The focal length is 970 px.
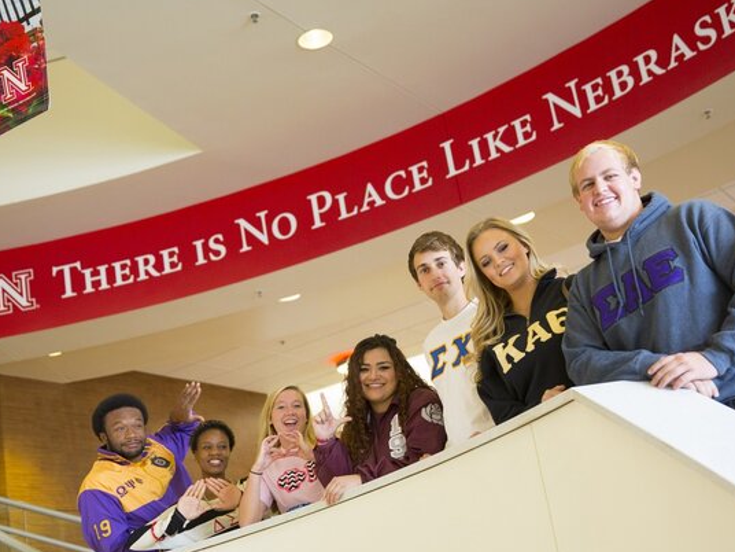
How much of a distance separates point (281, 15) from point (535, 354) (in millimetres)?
2549

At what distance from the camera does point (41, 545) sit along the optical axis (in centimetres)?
715

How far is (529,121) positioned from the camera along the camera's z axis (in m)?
5.30

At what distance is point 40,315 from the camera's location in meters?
6.28

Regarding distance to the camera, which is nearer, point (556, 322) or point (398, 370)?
point (556, 322)

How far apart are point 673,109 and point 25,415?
5968 mm

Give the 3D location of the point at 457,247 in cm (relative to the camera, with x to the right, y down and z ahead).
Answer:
(32, -10, 348)

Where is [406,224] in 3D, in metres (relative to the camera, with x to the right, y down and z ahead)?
(0.23, -0.30, 5.62)

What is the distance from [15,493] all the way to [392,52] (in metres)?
4.92

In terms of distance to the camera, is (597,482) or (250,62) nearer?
(597,482)

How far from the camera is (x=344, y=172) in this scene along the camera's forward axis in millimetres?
6022

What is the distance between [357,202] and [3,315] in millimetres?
2461

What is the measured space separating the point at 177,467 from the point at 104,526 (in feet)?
2.23

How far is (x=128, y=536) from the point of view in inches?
153

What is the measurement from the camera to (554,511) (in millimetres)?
2011

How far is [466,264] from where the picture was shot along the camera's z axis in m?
3.28

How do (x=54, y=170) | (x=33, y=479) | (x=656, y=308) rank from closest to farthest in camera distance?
(x=656, y=308)
(x=54, y=170)
(x=33, y=479)

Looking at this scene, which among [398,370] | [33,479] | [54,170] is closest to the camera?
[398,370]

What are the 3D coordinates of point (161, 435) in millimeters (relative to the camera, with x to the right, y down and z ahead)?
(-1011, 783, 4794)

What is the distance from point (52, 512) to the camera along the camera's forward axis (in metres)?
5.71

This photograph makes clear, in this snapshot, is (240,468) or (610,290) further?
(240,468)

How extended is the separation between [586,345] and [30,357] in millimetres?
5360

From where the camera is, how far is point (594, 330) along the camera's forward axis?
2512mm
